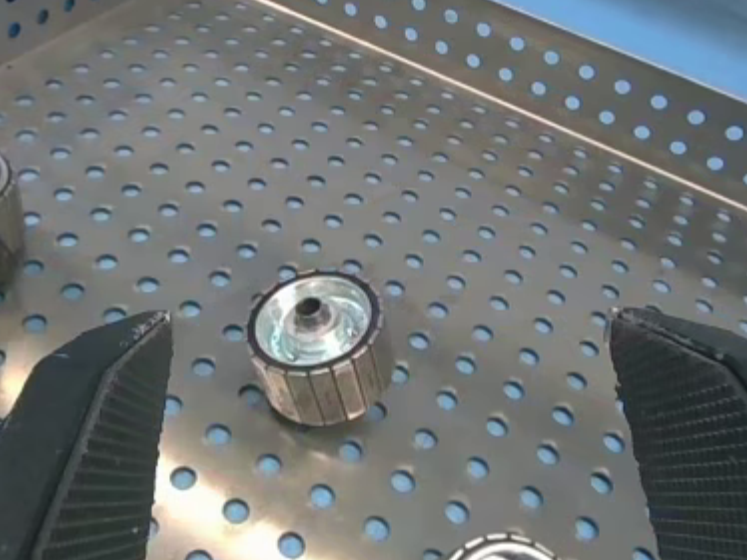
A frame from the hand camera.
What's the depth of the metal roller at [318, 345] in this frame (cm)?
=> Close to 20.3 cm.
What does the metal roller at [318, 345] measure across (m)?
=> About 0.034 m.
